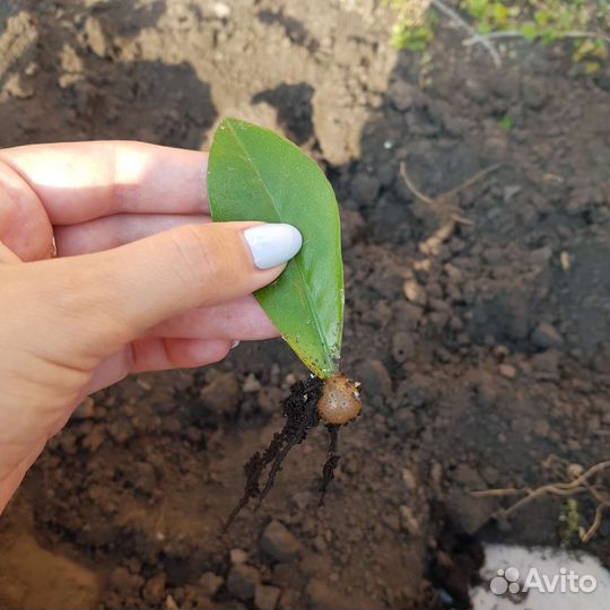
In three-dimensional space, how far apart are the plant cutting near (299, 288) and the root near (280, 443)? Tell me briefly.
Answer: Around 46 mm.
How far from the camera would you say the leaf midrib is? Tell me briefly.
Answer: Its depth is about 266 mm.
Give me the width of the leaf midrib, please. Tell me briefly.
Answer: Somewhere near 1 mm.
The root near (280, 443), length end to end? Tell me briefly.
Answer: It comes to about 51 mm.
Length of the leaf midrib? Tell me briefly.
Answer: close to 75 mm
